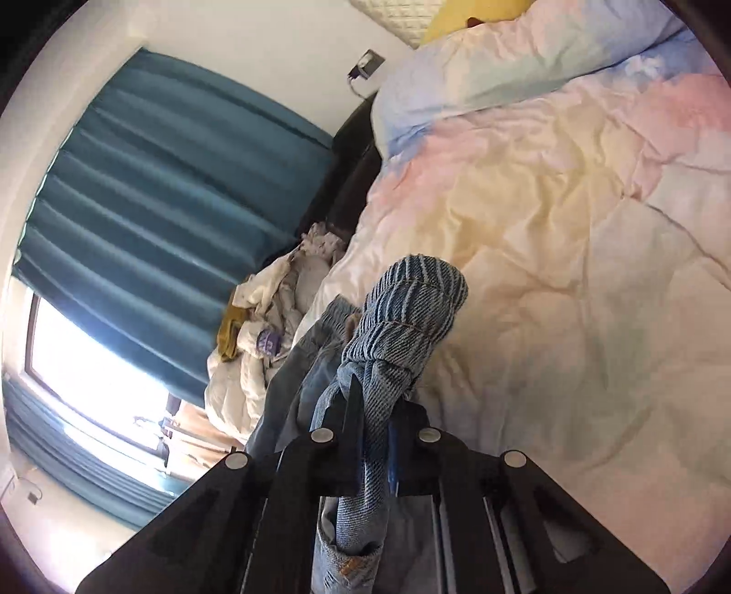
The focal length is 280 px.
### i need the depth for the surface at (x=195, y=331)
122.5 cm.

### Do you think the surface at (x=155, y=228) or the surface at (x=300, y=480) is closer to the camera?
The surface at (x=300, y=480).

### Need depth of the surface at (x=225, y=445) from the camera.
118.7 cm.

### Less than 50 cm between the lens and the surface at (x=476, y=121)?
Yes.

